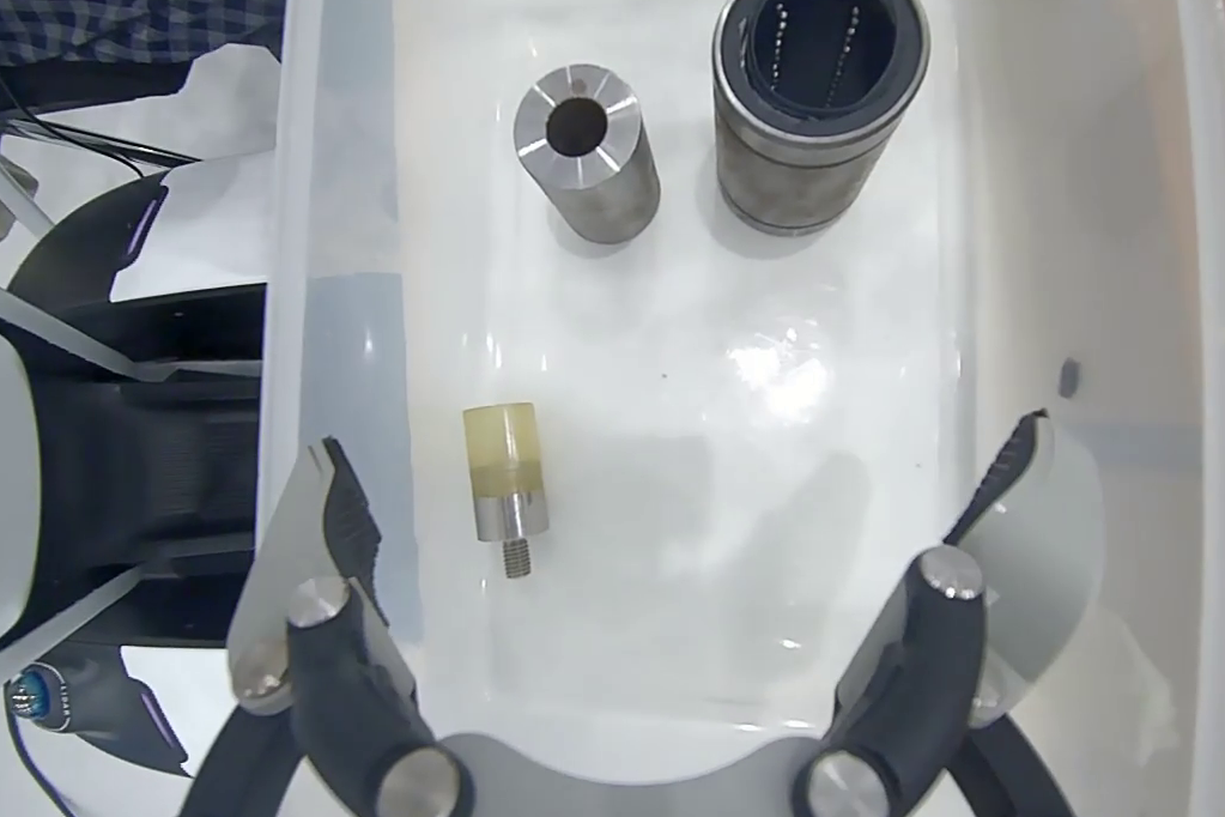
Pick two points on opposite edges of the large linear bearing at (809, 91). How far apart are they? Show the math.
Physical size ≈ 4.9 cm
Opposite edges: (712, 37), (890, 137)
Size in the image = √((890 - 712)² + (137 - 37)²) = 204 px
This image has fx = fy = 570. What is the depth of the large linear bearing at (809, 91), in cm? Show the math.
Depth = focal length × physical size / size in the image = 570 × 4.9 / 204 = 13.7 cm
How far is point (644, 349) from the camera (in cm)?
20.7
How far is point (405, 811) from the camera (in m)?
0.05
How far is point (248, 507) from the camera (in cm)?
52.3
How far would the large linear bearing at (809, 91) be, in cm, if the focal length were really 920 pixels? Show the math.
Depth = focal length × physical size / size in the image = 920 × 4.9 / 204 = 22.1 cm
